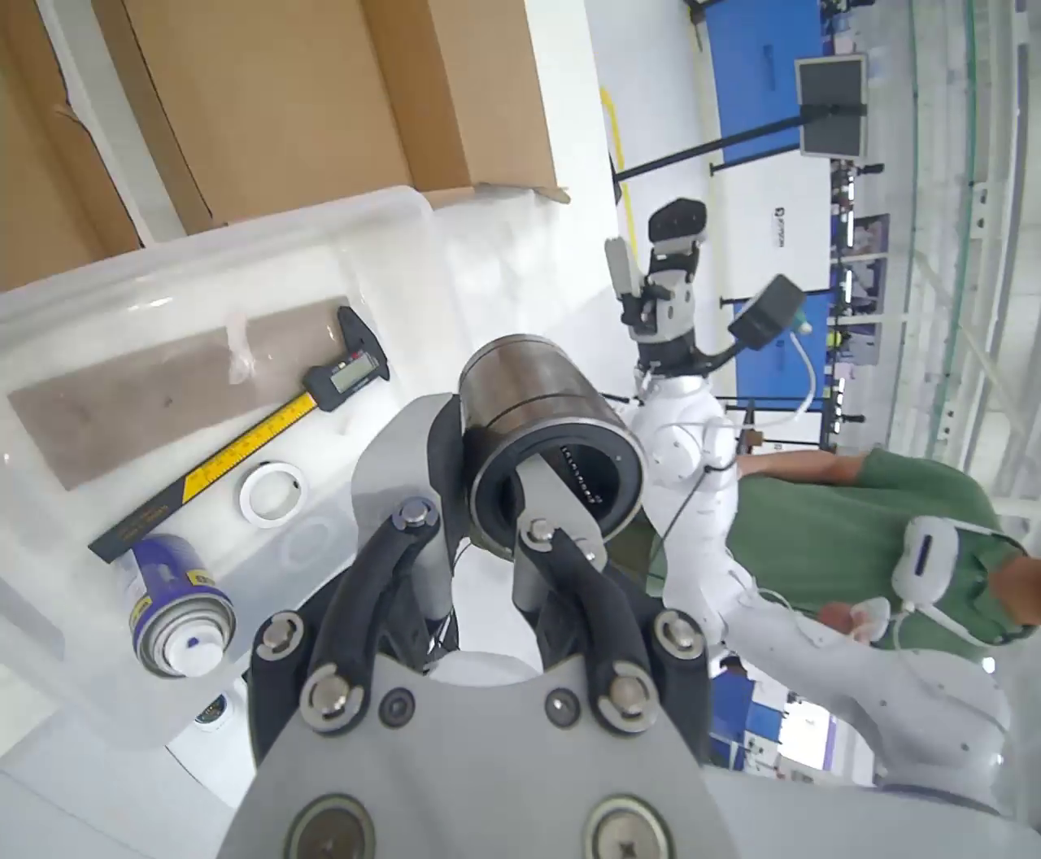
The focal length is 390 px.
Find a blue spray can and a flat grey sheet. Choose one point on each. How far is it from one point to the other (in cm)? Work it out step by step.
Blue spray can: at (176, 612), depth: about 17.4 cm
Flat grey sheet: at (148, 400), depth: about 22.9 cm
Gap across the image: about 12.1 cm
Depth gap = 22.9 - 17.4 = 5.5 cm
Distance = sqrt(gap across the image^2 + depth gap^2) = sqrt(12.1^2 + 5.5^2) = 13.3 cm
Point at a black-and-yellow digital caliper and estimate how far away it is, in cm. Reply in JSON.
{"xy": [244, 444], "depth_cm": 26.8}
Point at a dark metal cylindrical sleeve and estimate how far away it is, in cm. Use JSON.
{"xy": [544, 441], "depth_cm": 11.3}
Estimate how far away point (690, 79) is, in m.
3.392
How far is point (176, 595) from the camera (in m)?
0.180
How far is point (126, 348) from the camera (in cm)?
21.8
